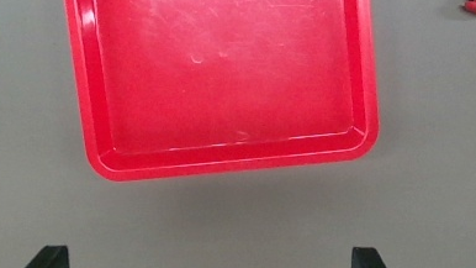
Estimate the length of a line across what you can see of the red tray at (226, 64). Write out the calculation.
True size: about 33.4 cm
Edges: (72, 66), (373, 36)
Size in pixels = sqrt((373 - 72)^2 + (66 - 36)^2) = 302 px
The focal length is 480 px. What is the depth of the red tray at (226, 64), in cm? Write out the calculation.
Depth = focal length * true size / size in pixels = 480 * 33.4 / 302 = 53.1 cm
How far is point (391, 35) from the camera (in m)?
0.549
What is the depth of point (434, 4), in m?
0.545
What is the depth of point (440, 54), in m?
0.551
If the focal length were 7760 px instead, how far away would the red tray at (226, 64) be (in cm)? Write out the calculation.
Depth = focal length * true size / size in pixels = 7760 * 33.4 / 302 = 858.2 cm
